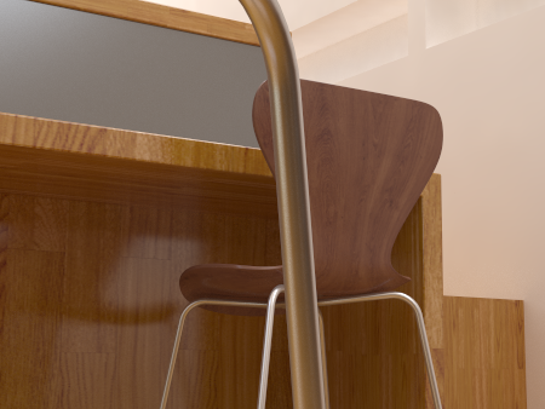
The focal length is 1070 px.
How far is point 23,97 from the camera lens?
2.18 meters

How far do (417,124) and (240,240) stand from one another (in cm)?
64

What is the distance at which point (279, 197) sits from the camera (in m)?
0.40

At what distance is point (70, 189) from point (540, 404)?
4.65ft

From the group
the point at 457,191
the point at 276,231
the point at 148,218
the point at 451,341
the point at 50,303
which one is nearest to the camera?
the point at 50,303

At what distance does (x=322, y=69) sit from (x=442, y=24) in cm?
88

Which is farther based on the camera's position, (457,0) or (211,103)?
(457,0)

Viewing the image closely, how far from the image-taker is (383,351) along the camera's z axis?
2121 millimetres

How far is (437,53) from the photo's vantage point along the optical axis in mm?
3244

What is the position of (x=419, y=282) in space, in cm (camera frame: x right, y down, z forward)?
(28, 15, 205)

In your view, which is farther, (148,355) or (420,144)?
(148,355)

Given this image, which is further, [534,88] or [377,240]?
[534,88]

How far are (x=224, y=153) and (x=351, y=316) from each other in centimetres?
56

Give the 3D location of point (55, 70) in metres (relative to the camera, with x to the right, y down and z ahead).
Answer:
(-0.45, -0.28, 2.22)

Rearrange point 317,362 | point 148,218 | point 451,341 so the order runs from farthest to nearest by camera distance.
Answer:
point 451,341
point 148,218
point 317,362

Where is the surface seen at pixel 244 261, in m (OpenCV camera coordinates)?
(-0.06, 0.13, 2.35)

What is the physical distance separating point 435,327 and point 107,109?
32.4 inches

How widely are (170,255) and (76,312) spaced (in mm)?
238

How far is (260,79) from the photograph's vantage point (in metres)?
2.50

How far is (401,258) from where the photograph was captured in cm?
210

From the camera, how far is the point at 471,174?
3.07 meters

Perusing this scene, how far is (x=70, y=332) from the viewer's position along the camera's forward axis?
6.96ft

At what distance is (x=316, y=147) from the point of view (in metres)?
1.73
